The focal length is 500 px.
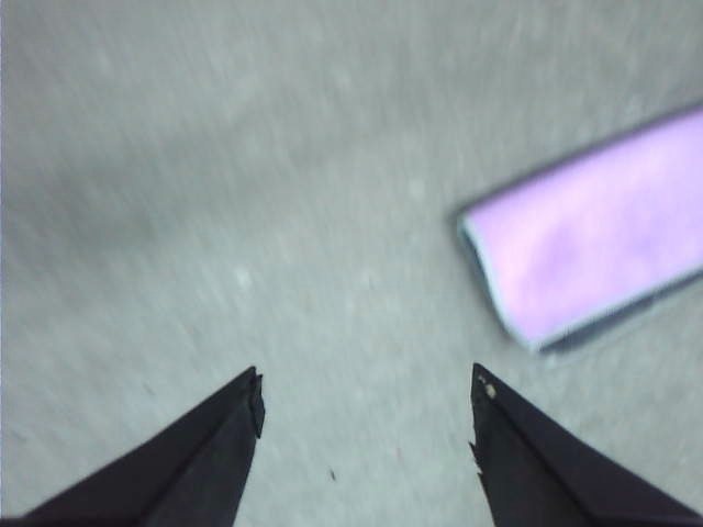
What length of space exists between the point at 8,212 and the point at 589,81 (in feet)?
1.278

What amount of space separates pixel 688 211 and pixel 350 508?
31.5 centimetres

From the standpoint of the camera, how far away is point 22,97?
0.973 feet

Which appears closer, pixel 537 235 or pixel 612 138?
pixel 537 235

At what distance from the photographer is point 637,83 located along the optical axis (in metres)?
0.368

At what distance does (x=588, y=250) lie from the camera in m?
0.344

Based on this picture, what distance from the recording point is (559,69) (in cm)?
35.7

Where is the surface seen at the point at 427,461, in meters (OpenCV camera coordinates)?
(0.041, 0.133, 0.333)

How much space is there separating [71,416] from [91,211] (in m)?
0.122

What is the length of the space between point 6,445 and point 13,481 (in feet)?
0.071

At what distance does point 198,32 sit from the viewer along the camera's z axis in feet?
1.037

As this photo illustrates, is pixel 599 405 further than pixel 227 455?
Yes

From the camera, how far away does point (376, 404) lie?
1.078 ft

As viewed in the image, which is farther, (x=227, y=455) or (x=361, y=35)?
(x=361, y=35)

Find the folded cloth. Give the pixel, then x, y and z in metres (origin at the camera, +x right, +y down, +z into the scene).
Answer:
[599, 242], at (0.161, -0.014, 0.346)

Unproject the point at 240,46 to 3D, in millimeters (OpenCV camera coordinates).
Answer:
(-80, -138, 320)

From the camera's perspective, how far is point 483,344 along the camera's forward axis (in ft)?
1.124

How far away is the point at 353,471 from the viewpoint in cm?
32.4
